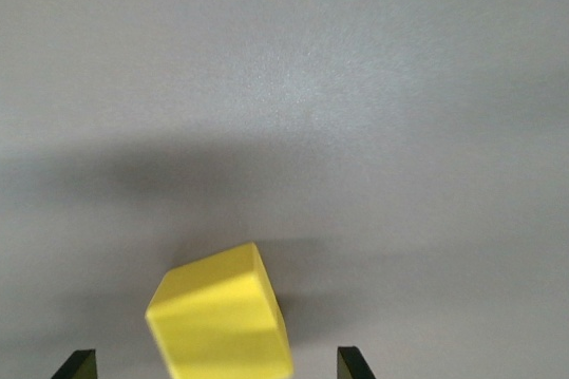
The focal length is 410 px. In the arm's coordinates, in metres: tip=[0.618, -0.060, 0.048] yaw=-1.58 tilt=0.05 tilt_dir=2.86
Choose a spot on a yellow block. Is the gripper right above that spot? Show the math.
Yellow block: pixel (214, 320)
Spot straight below the gripper: (217, 354)
Error right in the image ~ -0.001 m
Error up in the image ~ 0.015 m
Image right, in the arm's axes = (cos(yaw), sin(yaw)) = (cos(-1.58), sin(-1.58)) = (-0.009, -1.000)
Image up, in the arm's axes = (-sin(yaw), cos(yaw)) = (1.000, -0.009)
Move = error right * image right + error up * image up = -0.001 * (-0.009, -1.000) + 0.015 * (1.000, -0.009) = (0.015, 0.001) m
New position = tip + move = (0.618, -0.060) + (0.015, 0.001) = (0.633, -0.059) m
Distance to move = sqrt(0.015**2 + 0.001**2) = 0.015 m
Lined up (within 0.02 m)? 0.015 < 0.02, so yes
